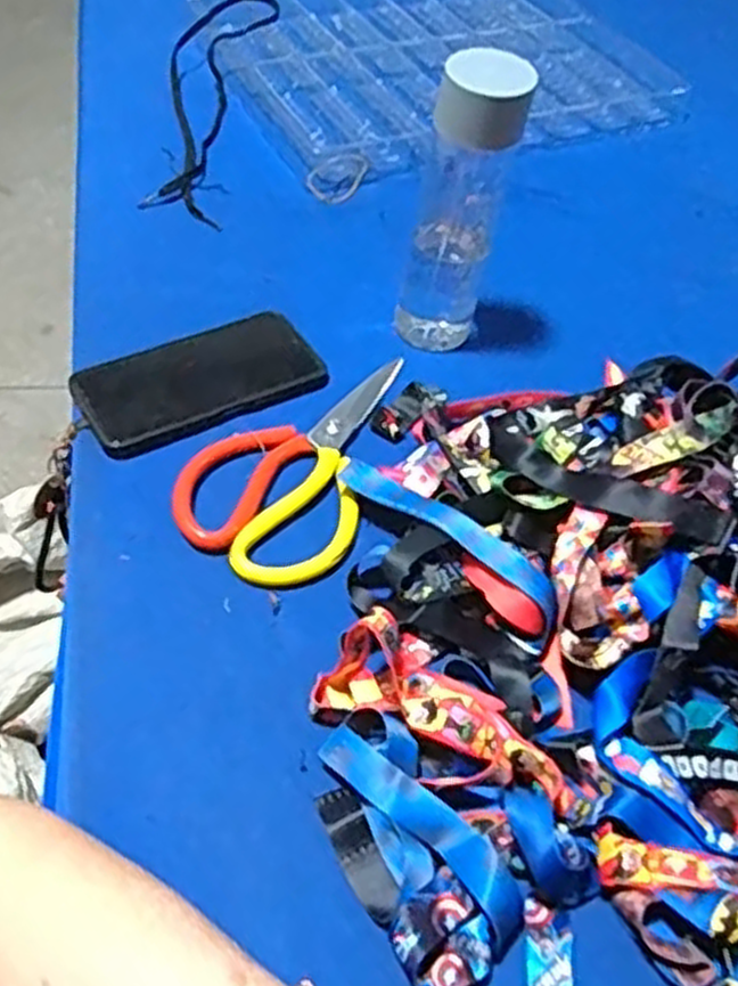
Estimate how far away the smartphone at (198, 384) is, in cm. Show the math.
Edge pixels: (82, 422), (311, 346)
Actual span parallel to the image plane ≈ 16.5 cm
Span in pixels = √((311 - 82)² + (422 - 346)²) = 241 px
Focal length ≈ 900 px
Depth = focal length · actual span / span in pixels = 900 · 16.5 / 241 = 61.6 cm
